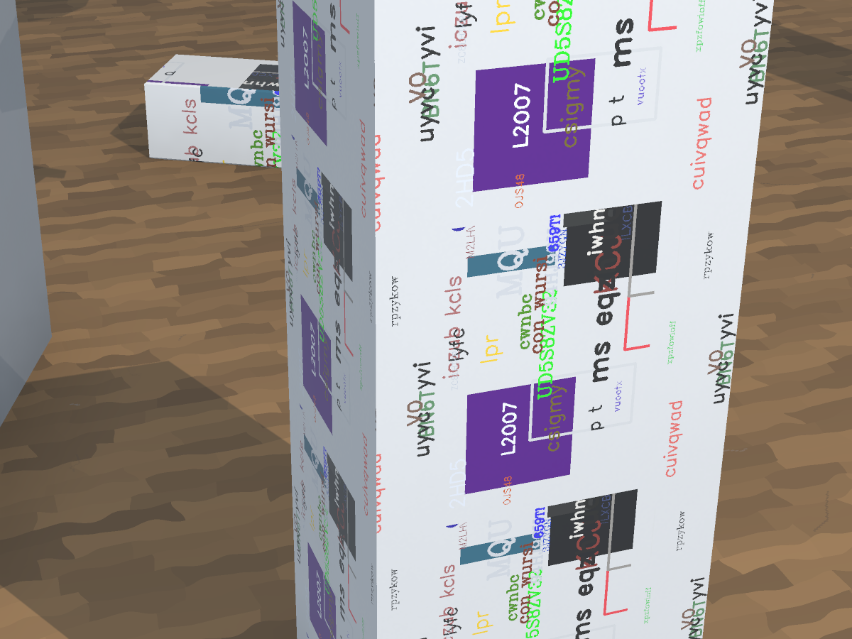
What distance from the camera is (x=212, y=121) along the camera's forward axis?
27.83 inches

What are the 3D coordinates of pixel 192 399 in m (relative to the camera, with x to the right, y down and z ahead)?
(-0.078, 0.027, 0.523)

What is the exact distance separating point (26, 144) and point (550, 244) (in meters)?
0.291

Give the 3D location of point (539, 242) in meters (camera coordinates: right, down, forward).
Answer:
(0.020, -0.014, 0.281)

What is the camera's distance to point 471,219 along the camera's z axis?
275mm

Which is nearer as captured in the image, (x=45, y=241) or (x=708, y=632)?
(x=708, y=632)

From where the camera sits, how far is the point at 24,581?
433 millimetres

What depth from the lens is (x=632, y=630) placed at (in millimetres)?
331

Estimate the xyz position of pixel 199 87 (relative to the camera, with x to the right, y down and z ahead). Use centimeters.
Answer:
(-10.1, -10.3, 70.1)

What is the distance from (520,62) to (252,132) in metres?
0.453

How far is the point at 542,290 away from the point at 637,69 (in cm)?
4.3

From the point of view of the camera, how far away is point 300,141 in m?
0.309

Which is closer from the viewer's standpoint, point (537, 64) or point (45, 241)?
point (537, 64)

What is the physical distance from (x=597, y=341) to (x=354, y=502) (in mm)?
58

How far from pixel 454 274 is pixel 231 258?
35.6 cm

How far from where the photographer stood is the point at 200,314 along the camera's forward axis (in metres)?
0.579

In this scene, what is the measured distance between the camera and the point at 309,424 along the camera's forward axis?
13.27 inches

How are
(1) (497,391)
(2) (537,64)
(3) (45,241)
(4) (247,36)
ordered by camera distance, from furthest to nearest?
(4) (247,36) → (3) (45,241) → (1) (497,391) → (2) (537,64)

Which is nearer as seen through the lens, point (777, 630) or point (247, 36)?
point (777, 630)

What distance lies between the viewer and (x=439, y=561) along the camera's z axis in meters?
0.305

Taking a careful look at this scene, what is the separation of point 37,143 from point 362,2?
51.1 centimetres

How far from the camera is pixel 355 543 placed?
314 millimetres

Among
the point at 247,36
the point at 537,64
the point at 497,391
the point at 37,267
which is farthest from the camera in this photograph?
the point at 247,36
